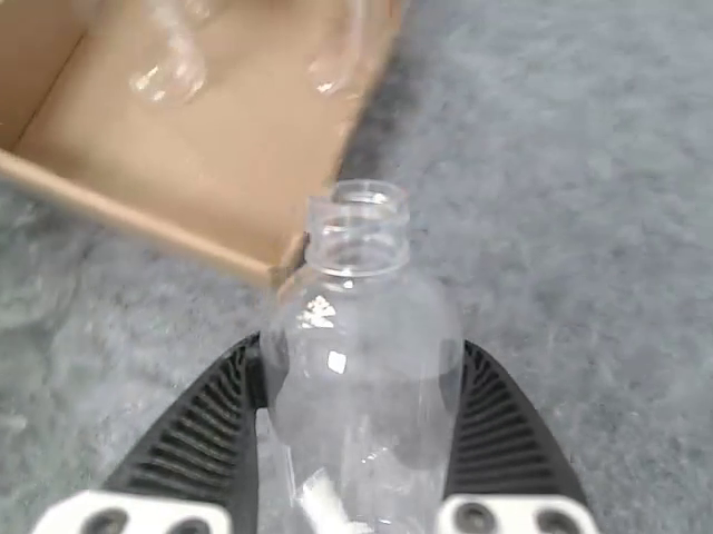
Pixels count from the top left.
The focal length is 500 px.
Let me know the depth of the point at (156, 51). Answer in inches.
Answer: Approx. 10.8 inches.
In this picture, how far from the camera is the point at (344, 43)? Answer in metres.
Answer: Approx. 0.273 metres.
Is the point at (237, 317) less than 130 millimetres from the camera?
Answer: No.
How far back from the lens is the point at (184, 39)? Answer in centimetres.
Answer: Approx. 27.5 centimetres.
